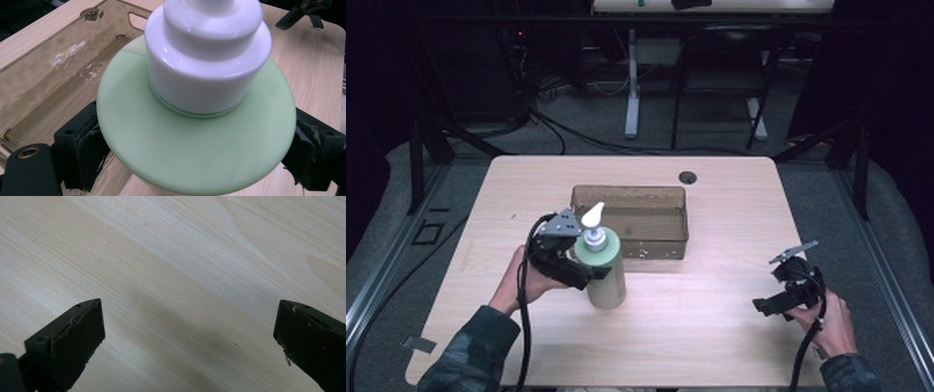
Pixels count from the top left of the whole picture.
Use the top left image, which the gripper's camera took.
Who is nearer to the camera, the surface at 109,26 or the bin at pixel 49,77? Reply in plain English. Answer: Depth-wise, of the surface at 109,26 and the bin at pixel 49,77, the nearer is the bin at pixel 49,77.
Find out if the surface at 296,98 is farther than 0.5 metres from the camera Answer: nope
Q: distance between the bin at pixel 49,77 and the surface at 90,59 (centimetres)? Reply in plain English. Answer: The real-world distance between the bin at pixel 49,77 and the surface at 90,59 is approximately 7.5 centimetres.
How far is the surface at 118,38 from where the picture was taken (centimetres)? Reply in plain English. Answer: Looking through the camera, the surface at 118,38 is about 35.7 centimetres away.
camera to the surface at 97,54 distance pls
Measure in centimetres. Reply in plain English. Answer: The depth of the surface at 97,54 is 33.0 centimetres.
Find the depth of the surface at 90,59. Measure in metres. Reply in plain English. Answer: Along the camera's viewing axis, the surface at 90,59 is 0.321 metres out.
